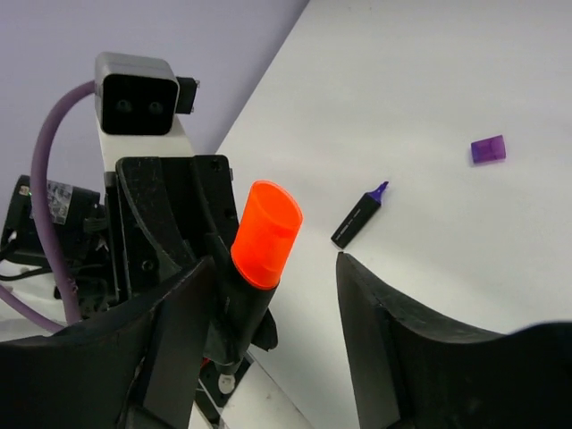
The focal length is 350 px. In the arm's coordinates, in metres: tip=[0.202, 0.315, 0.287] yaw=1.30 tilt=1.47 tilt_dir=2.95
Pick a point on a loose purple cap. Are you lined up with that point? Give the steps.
Loose purple cap: at (488, 149)
Where the gripper would land if lowered straight down: (275, 262)
Error right in the picture: about 0.090 m
Error up in the picture: about 0.192 m
Picture right, in the arm's axes = (cos(yaw), sin(yaw)) = (cos(1.30), sin(1.30)) = (0.267, 0.964)
Picture up, in the arm's axes = (-sin(yaw), cos(yaw)) = (-0.964, 0.267)
Move = error right * picture right + error up * picture up = 0.090 * (0.267, 0.964) + 0.192 * (-0.964, 0.267) = (-0.161, 0.138) m
New position = tip + move = (0.202, 0.315) + (-0.161, 0.138) = (0.041, 0.453) m
Length of the move = sqrt((-0.161)^2 + 0.138^2) = 0.212 m
Lined up (within 0.02 m)? 0.212 >= 0.02, so no
